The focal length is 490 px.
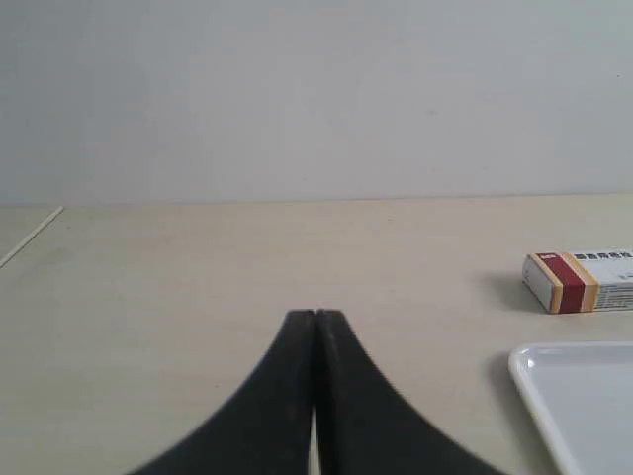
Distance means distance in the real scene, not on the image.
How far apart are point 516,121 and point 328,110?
0.246 meters

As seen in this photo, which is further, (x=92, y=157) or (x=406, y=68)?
(x=92, y=157)

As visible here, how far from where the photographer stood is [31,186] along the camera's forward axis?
0.704 m

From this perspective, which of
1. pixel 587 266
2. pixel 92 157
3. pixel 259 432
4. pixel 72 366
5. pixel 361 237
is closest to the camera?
pixel 259 432

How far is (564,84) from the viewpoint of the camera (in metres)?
0.615

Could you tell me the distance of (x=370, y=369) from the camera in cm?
8.8

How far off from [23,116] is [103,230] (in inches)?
7.15

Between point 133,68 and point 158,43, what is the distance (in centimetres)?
4.9

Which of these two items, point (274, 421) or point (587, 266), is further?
point (587, 266)

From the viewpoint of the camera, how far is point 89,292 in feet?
1.716

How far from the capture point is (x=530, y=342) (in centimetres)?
42.1

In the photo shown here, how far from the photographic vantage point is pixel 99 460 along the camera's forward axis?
0.336m

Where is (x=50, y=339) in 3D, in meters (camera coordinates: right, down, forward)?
(-0.244, 0.115, 0.454)

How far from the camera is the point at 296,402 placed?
0.252ft

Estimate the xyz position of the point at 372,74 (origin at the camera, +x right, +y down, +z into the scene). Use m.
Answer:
(0.073, -0.177, 0.613)

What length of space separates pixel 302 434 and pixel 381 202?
637 millimetres

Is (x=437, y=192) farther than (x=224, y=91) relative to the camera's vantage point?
Yes

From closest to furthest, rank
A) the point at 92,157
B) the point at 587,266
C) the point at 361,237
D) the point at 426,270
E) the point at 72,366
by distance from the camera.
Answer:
1. the point at 72,366
2. the point at 587,266
3. the point at 426,270
4. the point at 361,237
5. the point at 92,157

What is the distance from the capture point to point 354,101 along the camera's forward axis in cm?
63.2

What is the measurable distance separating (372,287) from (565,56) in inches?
14.72

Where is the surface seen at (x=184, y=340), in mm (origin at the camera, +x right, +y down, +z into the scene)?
(-118, 114, 443)

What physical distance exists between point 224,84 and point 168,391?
15.17 inches

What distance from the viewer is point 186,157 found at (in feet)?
2.218
